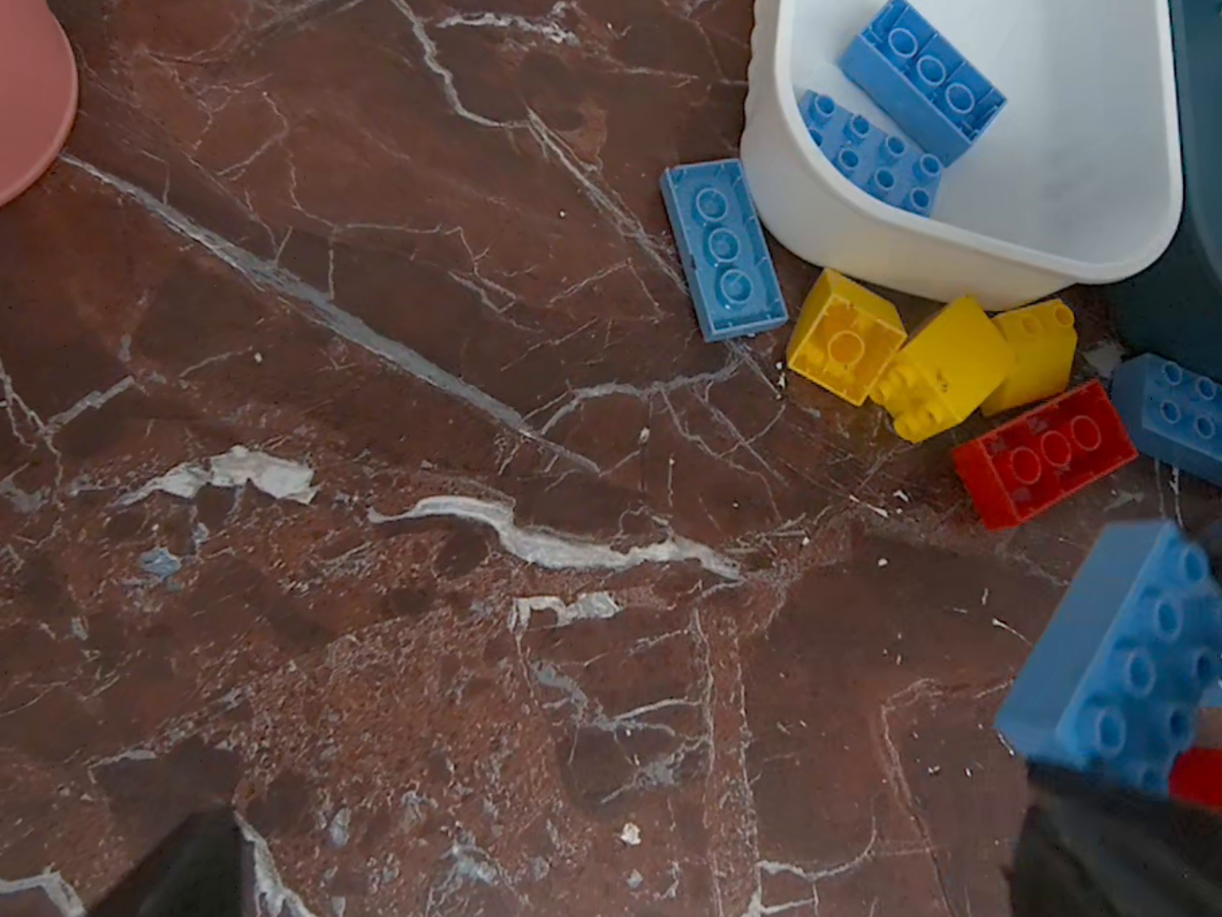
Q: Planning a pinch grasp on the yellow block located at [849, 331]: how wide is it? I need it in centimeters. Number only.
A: 4
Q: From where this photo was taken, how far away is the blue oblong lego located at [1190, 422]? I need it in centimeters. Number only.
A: 36
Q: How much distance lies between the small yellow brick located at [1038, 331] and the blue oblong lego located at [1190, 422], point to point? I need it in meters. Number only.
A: 0.08
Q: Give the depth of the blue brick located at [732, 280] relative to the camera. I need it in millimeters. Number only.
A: 341
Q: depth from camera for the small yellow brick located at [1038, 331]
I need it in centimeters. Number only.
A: 34
